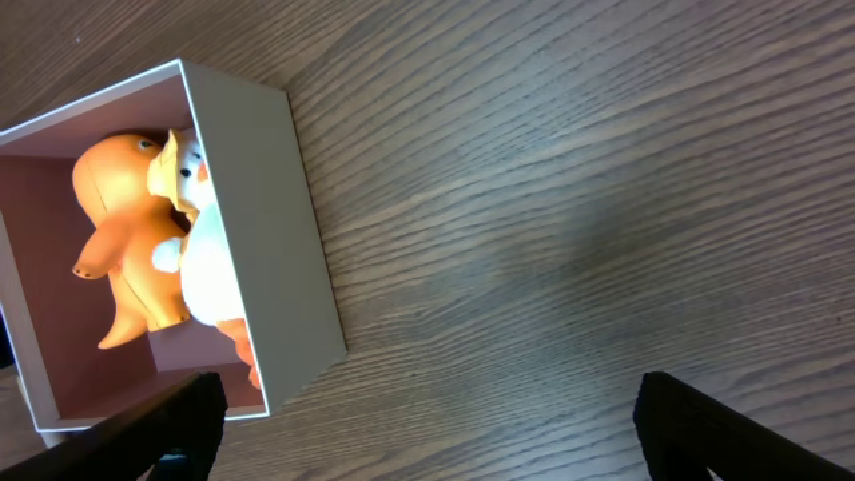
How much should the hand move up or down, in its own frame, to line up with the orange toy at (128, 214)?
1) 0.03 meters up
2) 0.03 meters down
2
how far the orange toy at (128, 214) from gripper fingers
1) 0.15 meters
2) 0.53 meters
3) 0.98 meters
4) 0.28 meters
4
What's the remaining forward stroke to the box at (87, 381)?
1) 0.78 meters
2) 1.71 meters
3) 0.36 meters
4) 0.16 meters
4
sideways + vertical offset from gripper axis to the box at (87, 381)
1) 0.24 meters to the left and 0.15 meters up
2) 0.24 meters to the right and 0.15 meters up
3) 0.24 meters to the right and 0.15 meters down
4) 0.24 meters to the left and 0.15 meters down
4
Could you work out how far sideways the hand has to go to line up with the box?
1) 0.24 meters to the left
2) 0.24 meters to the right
1
